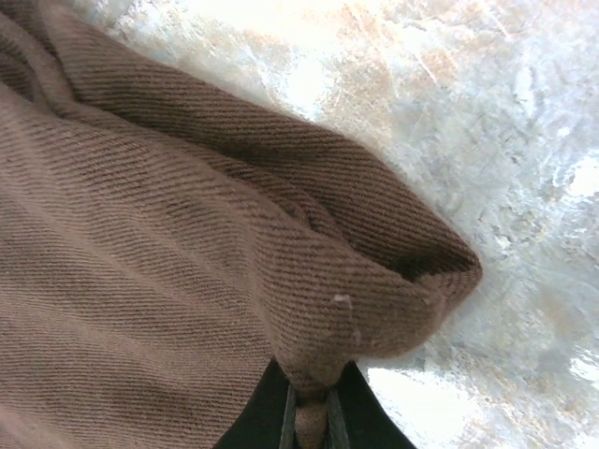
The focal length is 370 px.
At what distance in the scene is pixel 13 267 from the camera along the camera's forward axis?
117 millimetres

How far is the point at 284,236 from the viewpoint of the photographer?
74mm

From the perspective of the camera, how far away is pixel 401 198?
0.260ft

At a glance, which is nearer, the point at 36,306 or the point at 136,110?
the point at 136,110

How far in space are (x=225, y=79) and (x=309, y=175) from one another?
32mm

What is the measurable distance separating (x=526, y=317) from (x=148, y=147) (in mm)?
92

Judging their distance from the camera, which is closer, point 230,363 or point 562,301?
point 562,301

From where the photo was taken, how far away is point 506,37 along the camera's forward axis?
6.7 cm

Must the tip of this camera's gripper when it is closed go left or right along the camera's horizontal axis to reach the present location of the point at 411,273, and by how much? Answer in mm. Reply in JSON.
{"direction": "right", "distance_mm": 22}

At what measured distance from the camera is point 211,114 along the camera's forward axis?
0.087 m

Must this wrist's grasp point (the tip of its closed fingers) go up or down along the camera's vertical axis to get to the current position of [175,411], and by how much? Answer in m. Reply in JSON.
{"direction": "down", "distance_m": 0.023}

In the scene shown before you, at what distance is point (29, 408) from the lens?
12.4 cm

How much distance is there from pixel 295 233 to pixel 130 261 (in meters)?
0.051

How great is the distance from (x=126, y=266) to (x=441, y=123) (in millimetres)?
87

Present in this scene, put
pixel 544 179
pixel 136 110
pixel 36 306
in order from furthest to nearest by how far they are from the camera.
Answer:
pixel 36 306 > pixel 136 110 > pixel 544 179

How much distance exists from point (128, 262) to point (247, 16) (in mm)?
69

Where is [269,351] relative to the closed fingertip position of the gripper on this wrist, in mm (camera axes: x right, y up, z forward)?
(-11, 1, 5)

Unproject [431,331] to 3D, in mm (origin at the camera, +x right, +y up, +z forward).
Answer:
(28, -23, 80)

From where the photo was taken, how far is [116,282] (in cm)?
10.8

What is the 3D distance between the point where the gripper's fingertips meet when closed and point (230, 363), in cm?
2.5

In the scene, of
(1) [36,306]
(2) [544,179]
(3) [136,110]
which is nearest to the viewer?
(2) [544,179]

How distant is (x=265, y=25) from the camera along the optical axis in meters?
0.083

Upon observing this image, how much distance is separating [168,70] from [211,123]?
17 millimetres

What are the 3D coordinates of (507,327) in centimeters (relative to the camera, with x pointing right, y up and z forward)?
(4.4, -2.2, 7.9)

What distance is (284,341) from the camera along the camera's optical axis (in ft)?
0.244

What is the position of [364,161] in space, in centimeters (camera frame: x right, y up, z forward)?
(1.3, 1.4, 8.1)

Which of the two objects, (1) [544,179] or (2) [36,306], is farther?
(2) [36,306]
